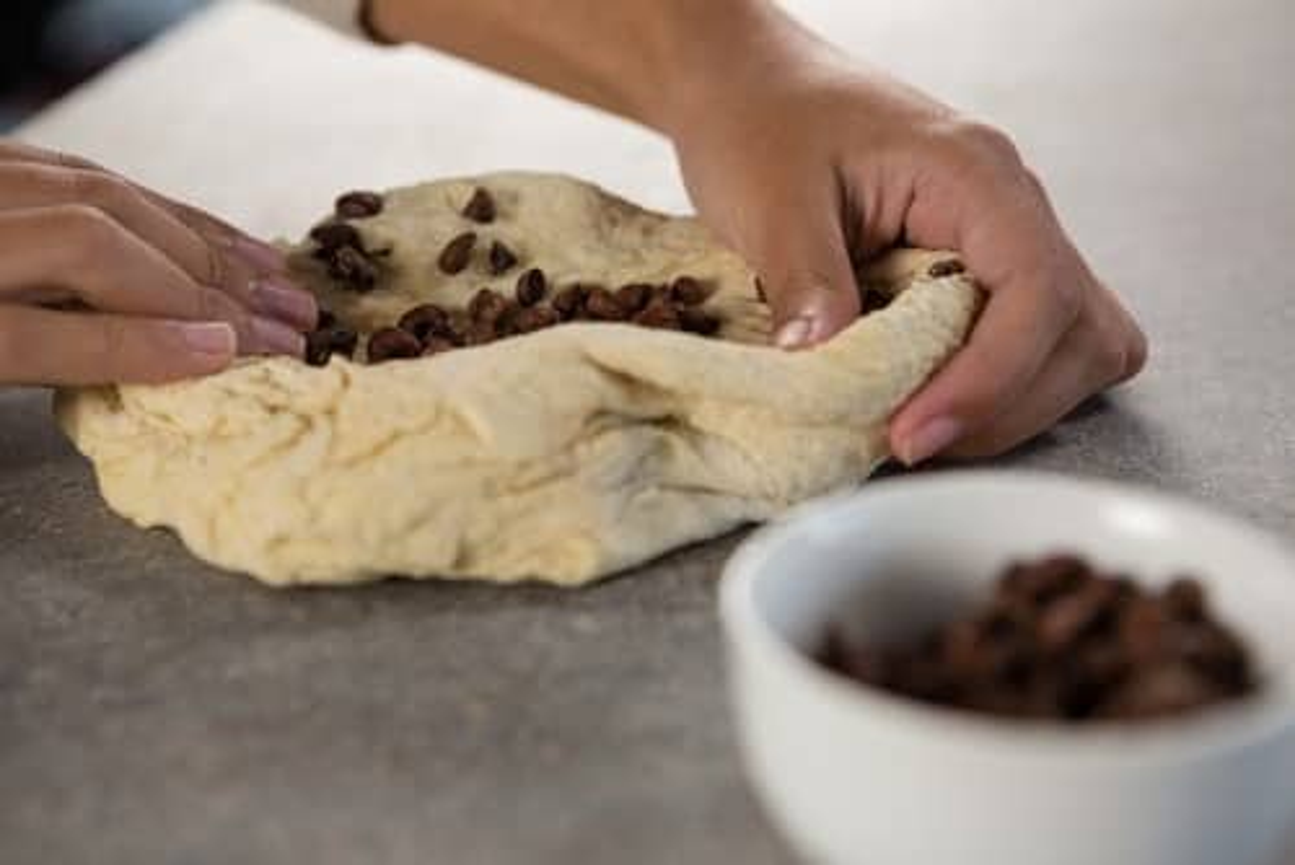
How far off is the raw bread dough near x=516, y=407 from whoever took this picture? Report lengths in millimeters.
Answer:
676 mm
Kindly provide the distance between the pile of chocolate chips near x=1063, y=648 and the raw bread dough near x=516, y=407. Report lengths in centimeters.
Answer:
17 cm
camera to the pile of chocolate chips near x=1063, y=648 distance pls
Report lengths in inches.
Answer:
22 in
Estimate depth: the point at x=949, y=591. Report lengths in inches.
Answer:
23 in
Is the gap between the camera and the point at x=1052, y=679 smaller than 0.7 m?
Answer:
Yes
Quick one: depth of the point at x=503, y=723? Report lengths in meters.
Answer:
0.64 m
